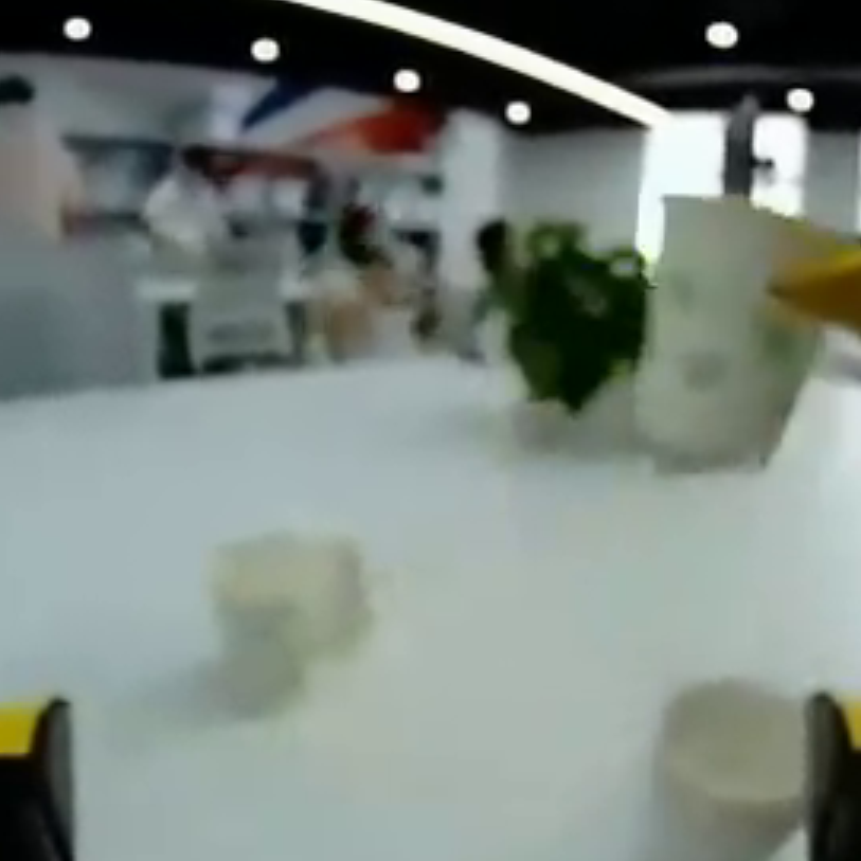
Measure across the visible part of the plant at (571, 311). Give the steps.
Actual size ≈ 21.1 cm
Endpoints: (536, 399), (595, 255)
Apparent size = √((595 - 536)² + (399 - 255)²) = 156 px
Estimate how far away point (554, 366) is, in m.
0.881
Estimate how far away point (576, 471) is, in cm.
82.4
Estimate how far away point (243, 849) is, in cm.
25.3
